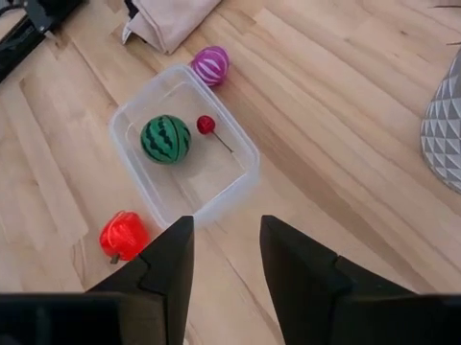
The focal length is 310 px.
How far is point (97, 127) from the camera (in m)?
0.486
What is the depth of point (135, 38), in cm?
51.6
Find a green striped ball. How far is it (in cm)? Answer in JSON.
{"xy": [164, 134], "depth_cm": 36.3}
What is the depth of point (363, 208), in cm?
31.7
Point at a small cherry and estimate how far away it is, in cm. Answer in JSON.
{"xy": [206, 124], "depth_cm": 39.9}
